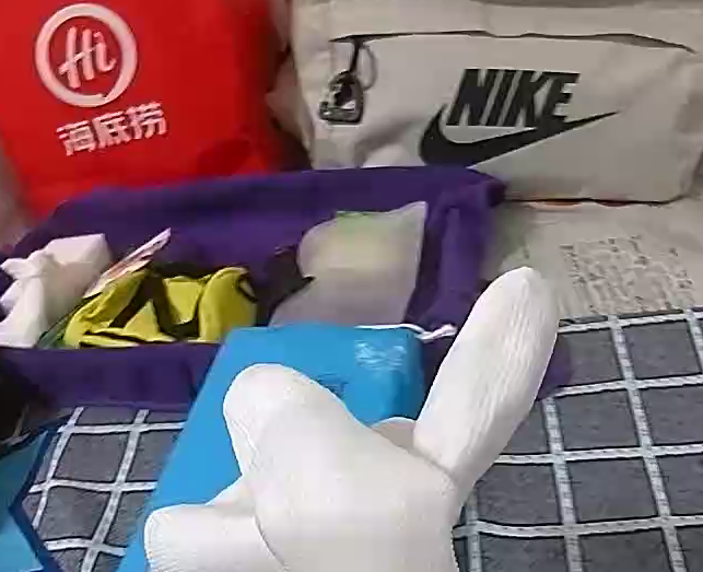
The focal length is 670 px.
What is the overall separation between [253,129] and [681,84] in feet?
1.058

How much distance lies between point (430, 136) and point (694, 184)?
0.740ft

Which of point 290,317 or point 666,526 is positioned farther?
point 290,317

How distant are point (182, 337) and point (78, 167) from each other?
0.249 m

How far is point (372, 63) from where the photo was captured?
47.0cm

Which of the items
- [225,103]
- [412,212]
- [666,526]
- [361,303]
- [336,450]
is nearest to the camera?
[336,450]

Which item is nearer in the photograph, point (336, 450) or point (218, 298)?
point (336, 450)

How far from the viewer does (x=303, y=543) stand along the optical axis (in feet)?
0.292

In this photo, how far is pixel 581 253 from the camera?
424 mm

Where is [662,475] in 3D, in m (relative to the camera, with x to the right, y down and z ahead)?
(0.139, 0.079, 0.268)

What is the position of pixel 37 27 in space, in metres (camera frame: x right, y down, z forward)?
(-0.238, -0.212, 0.459)

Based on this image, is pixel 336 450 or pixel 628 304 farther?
pixel 628 304

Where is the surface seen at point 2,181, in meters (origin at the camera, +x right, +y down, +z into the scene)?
(-0.320, -0.111, 0.564)

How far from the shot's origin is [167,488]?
0.769 ft

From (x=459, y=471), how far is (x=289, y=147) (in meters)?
0.477

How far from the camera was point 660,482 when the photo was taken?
265 millimetres

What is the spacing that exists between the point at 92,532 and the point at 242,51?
0.352m

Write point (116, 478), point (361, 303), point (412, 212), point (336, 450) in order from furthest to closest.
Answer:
point (412, 212), point (361, 303), point (116, 478), point (336, 450)

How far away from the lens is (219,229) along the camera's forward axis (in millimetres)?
506

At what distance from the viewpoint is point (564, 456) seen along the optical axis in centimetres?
28.4

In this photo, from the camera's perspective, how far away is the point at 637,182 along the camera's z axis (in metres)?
0.472

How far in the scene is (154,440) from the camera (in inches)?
13.18

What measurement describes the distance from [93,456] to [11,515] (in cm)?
5.6
